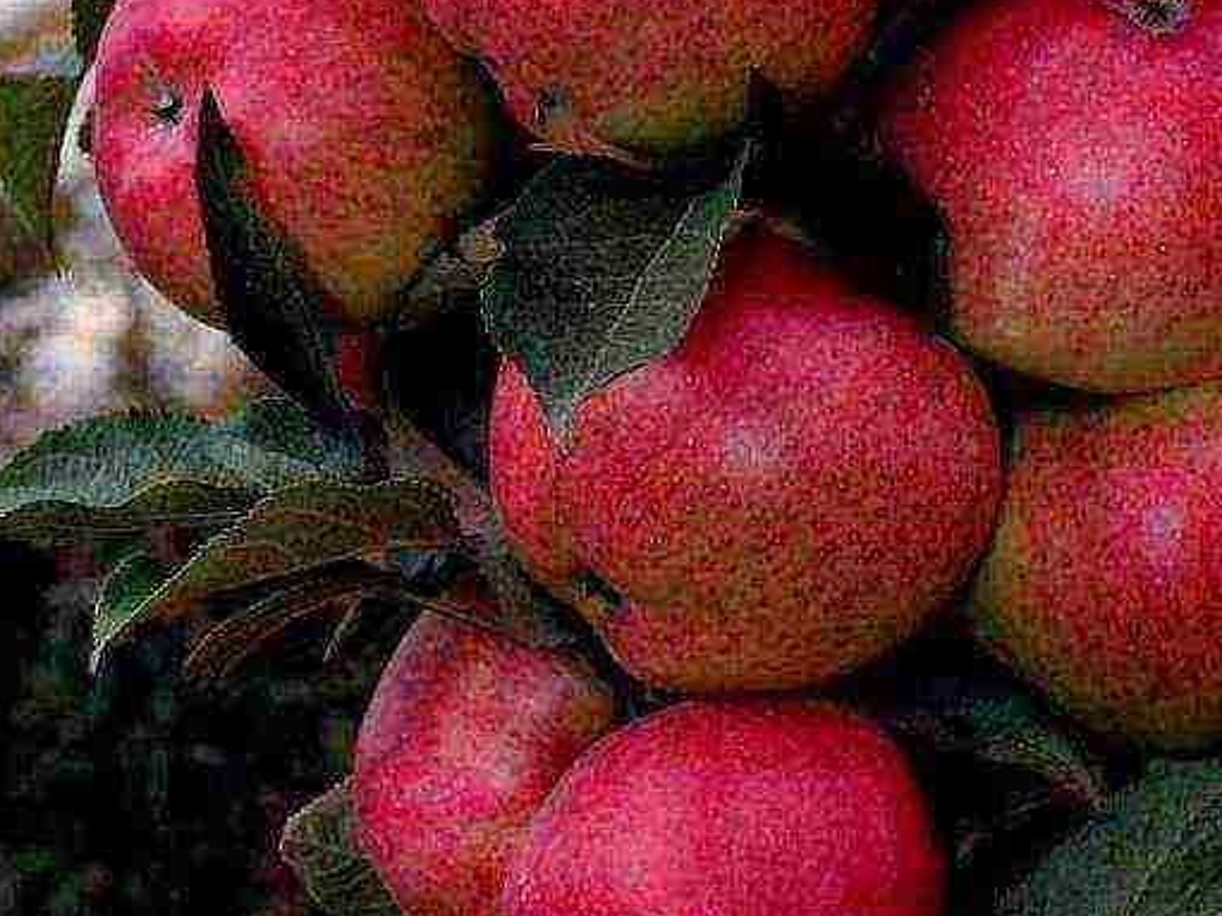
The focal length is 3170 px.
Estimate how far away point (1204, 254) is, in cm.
51.8
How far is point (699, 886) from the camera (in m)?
0.51
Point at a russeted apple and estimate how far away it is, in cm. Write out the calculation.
Pixel: (759, 484)
Opposite edges: (520, 556), (988, 412)
Size in the image = √((988 - 520)² + (556 - 412)²) = 490 px
Actual size ≈ 8.0 cm
Depth = focal length × actual size / size in the image = 3170 × 8.0 / 490 = 51.8 cm
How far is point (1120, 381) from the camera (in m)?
0.53
